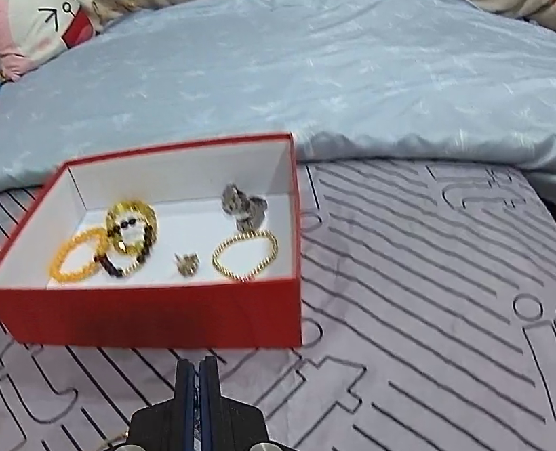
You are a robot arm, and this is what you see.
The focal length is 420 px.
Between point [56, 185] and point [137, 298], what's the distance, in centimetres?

19.8 centimetres

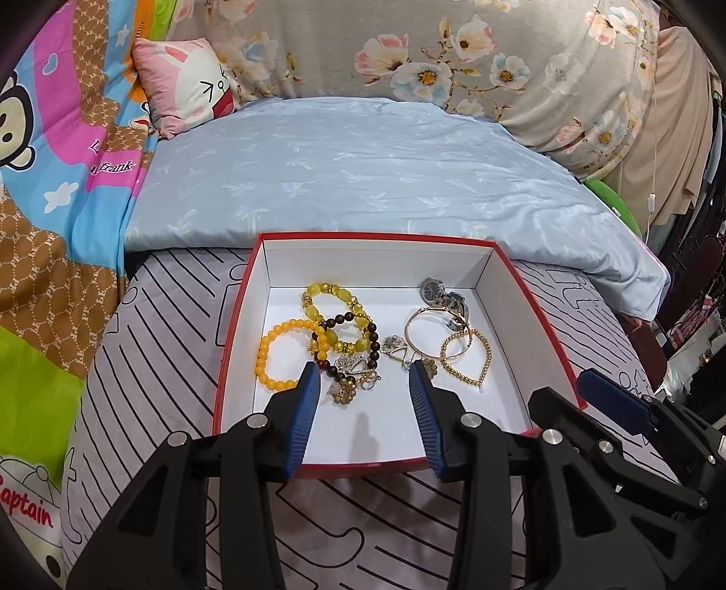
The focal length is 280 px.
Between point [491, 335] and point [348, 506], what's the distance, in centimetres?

20.1 centimetres

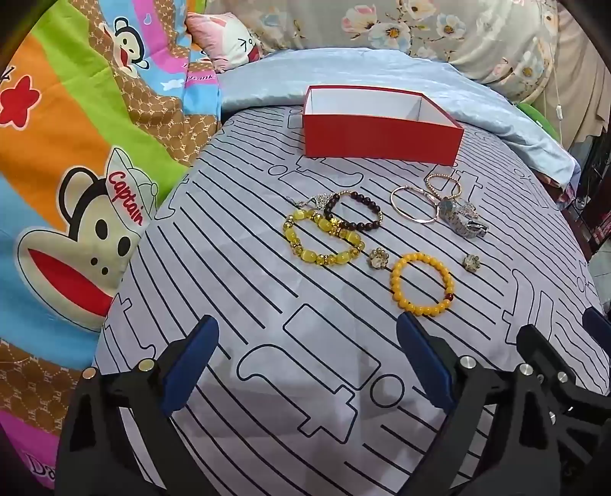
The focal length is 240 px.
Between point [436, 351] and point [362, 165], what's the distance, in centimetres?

26.8 centimetres

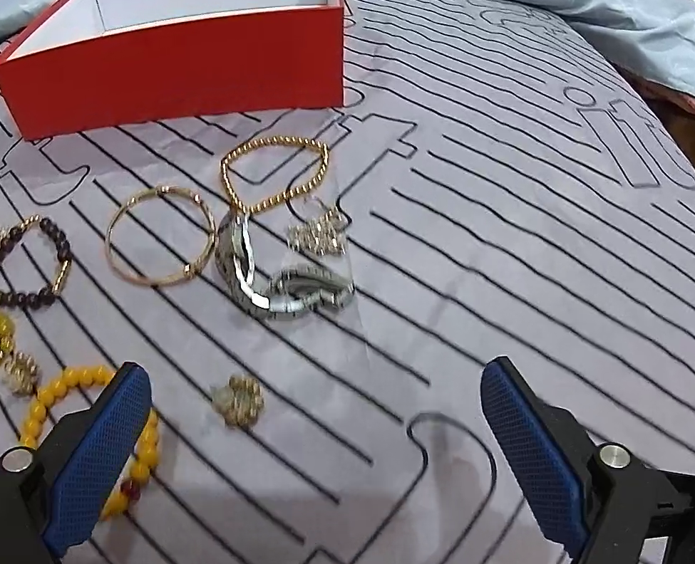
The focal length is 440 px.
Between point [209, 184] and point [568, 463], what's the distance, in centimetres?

20.3 centimetres

